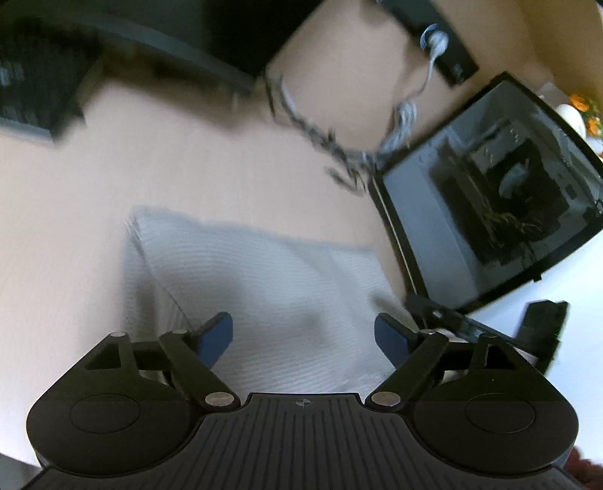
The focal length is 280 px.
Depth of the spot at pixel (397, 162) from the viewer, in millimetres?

551 mm

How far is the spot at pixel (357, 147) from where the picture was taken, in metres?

0.594 m

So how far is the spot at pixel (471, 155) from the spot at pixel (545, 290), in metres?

0.277 m

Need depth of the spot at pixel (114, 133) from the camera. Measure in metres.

0.232 m

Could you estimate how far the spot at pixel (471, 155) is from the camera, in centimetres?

43.7 cm

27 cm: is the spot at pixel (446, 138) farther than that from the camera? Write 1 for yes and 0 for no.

1

